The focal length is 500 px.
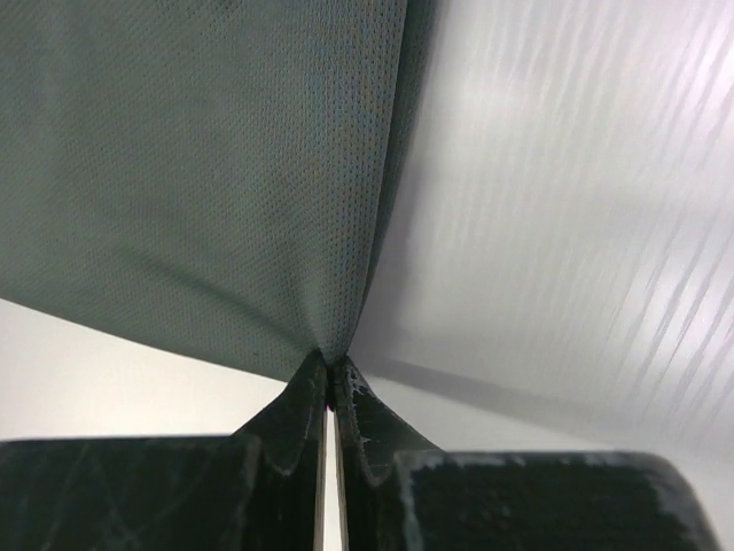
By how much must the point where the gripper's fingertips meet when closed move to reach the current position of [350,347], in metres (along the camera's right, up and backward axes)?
(0.005, 0.006, -0.005)

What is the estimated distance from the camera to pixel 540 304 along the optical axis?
129 mm

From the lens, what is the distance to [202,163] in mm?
138

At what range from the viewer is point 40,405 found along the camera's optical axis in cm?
23.0

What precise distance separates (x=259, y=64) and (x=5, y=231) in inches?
4.80

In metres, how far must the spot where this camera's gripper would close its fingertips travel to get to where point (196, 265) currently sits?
0.052

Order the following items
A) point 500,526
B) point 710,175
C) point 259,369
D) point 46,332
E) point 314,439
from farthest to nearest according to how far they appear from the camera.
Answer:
point 46,332 > point 259,369 > point 710,175 > point 314,439 > point 500,526

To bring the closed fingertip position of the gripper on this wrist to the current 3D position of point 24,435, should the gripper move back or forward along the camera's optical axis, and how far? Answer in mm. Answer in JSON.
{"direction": "forward", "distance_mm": 101}

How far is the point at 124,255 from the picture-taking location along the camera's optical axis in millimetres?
157

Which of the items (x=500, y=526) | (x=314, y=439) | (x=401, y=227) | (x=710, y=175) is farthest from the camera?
(x=401, y=227)

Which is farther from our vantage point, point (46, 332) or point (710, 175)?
point (46, 332)

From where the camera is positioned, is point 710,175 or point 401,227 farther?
point 401,227

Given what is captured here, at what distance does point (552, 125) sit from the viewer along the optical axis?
112mm

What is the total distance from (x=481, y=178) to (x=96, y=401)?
0.189 m

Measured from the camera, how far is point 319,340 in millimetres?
143

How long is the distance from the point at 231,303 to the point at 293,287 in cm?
2.3

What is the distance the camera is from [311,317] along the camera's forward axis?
0.142m

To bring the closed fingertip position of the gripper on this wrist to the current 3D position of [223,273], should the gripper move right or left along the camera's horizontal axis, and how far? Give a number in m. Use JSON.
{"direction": "left", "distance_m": 0.032}

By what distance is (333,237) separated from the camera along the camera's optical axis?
0.130m

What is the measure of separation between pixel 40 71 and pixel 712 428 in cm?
21.1

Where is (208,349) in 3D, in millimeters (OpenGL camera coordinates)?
(-53, -24, -162)

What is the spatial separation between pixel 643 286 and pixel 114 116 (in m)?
0.149

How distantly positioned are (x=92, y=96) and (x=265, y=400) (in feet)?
0.365

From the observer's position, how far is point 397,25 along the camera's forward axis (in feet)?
0.354

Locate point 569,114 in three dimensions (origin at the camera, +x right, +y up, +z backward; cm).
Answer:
(4.4, 3.5, -11.0)

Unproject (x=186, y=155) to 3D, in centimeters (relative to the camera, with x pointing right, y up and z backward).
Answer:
(-5.2, 3.4, -13.9)

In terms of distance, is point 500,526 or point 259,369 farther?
point 259,369
